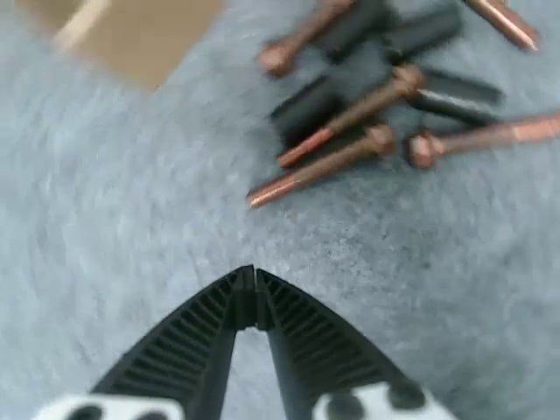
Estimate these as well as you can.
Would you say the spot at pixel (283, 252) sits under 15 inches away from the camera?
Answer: yes
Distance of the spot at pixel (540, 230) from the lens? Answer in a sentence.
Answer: Looking through the camera, the spot at pixel (540, 230) is about 7.3 inches away.
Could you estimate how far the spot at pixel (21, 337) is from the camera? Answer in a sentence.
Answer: The camera's distance to the spot at pixel (21, 337) comes out to 8.9 inches.
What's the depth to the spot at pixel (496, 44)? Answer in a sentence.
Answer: In camera coordinates, the spot at pixel (496, 44) has a depth of 7.4 inches.
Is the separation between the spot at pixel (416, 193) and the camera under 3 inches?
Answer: no
